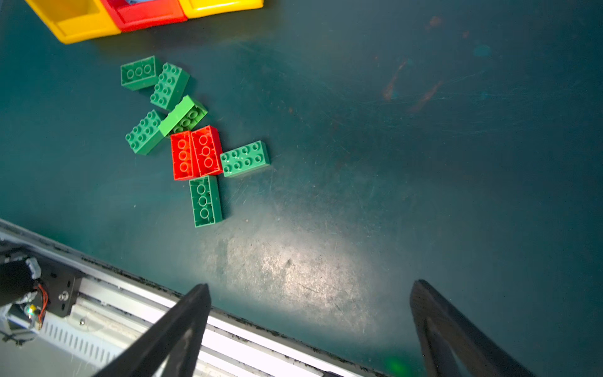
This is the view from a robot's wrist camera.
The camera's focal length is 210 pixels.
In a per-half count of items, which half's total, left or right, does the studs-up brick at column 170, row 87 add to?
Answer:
left
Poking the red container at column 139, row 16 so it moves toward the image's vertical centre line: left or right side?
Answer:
left
